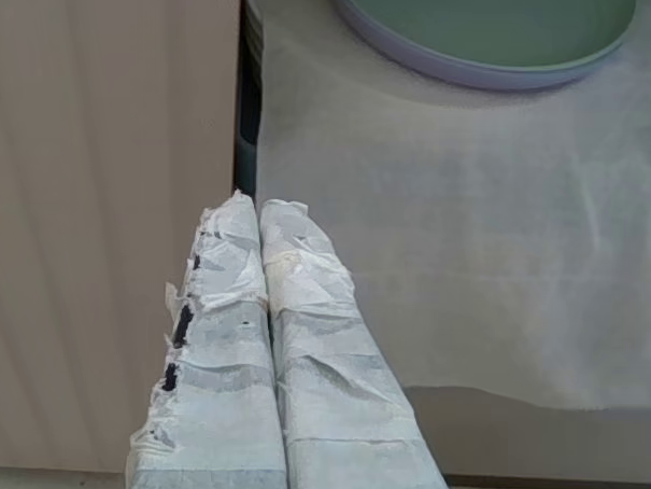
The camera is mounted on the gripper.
Query: What's the range from the camera to pixel [273, 113] (millimeters)? Use a full sentence.
Result: In camera coordinates, pixel [273, 113] has a depth of 416 mm.
Query: Find the distance between pixel [463, 107] and the camera. Report lengths in millimeters. Use a full sentence.
Result: From the lens, pixel [463, 107] is about 425 mm away.
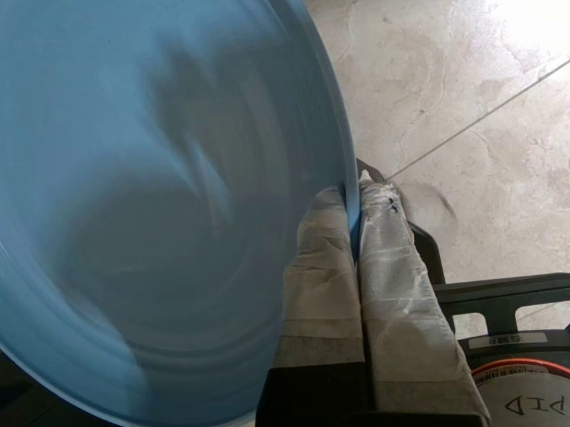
Query: What's the range from the camera to pixel [126, 37] (millimeters)? Use a full sentence.
Result: In camera coordinates, pixel [126, 37] has a depth of 158 mm.
Query: Find the distance between the plate at pixel [107, 197] and the camera. Report lengths in millimeters. Use a full sentence.
Result: From the lens, the plate at pixel [107, 197] is about 187 mm away.
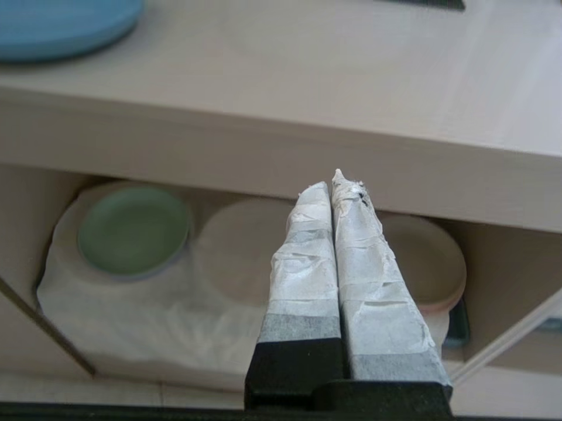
Query: What's the range from the camera to pixel [242, 345] (millimeters)? Use a full sentence.
Result: In camera coordinates, pixel [242, 345] has a depth of 693 mm.
Query: Find the distance between the beige pink-edged plate at pixel [433, 263] and the camera. Report lengths in millimeters. Use a full sentence.
Result: From the lens, the beige pink-edged plate at pixel [433, 263] is about 716 mm away.
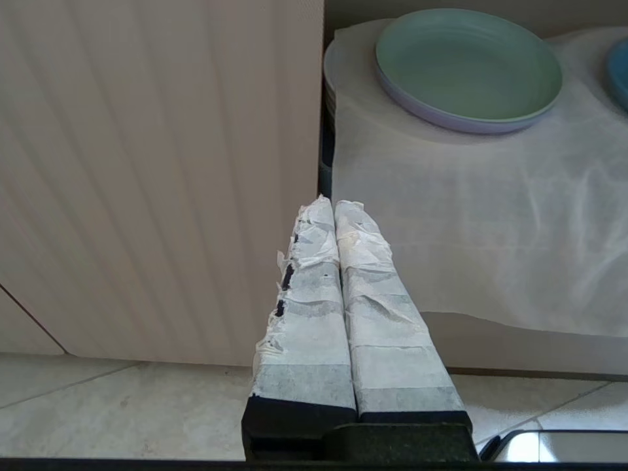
Query: What's the range from the camera to the ribbed cabinet door at pixel [75, 163] (millimeters)? Use a full sentence.
Result: In camera coordinates, the ribbed cabinet door at pixel [75, 163] has a depth of 355 mm.
Query: Find the distance between the green plate at pixel [466, 66] and the camera. Report lengths in millimeters. Use a full sentence.
Result: From the lens, the green plate at pixel [466, 66] is about 490 mm away.
